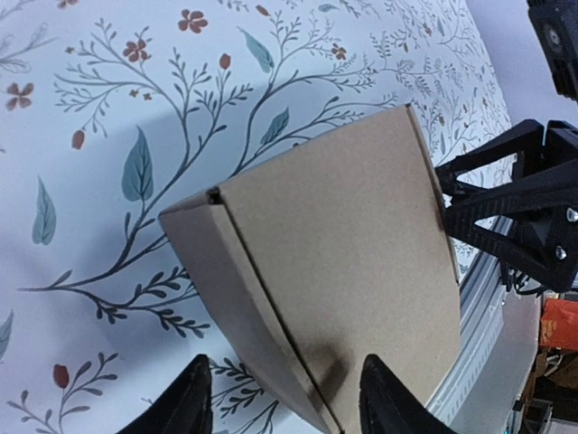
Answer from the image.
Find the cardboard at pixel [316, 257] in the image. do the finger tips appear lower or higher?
lower
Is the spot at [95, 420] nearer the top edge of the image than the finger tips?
no
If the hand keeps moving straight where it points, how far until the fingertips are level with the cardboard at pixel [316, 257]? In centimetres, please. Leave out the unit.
1.9
